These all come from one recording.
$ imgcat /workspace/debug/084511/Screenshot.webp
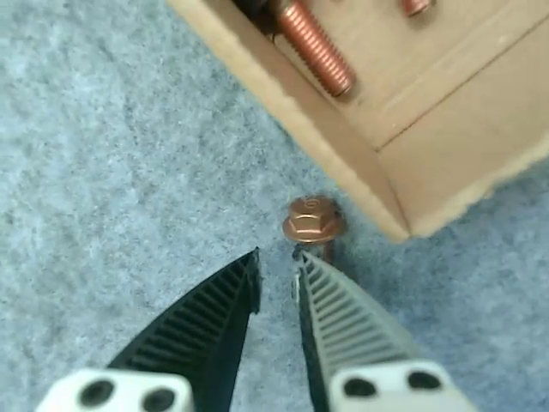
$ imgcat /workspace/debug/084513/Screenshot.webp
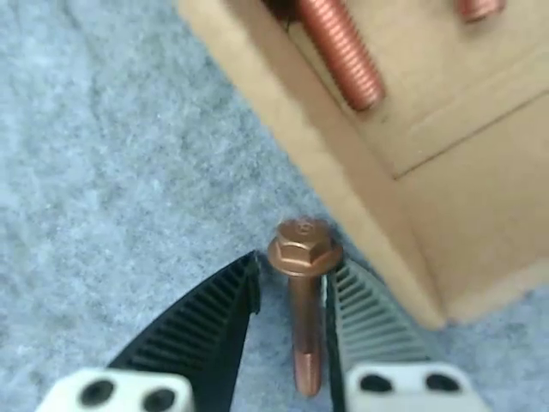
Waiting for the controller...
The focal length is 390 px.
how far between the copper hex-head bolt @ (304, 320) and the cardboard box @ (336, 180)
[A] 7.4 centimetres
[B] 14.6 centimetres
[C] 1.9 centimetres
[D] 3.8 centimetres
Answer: [A]
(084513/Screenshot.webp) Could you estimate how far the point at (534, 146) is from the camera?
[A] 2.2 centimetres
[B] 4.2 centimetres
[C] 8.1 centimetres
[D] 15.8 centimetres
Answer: [C]
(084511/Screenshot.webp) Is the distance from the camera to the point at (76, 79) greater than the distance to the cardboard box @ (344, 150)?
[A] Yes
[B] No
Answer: [A]
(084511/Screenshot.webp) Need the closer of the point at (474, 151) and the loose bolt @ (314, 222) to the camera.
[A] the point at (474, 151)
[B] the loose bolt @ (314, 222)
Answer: [A]
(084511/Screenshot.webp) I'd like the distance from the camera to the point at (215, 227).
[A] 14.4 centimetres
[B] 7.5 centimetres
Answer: [A]
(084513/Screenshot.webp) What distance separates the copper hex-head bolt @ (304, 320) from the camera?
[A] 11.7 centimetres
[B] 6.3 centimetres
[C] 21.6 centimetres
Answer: [A]
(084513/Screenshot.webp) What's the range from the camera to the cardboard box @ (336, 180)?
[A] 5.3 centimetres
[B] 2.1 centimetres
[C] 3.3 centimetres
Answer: [A]
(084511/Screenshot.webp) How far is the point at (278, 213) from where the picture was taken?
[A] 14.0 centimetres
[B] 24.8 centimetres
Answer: [A]
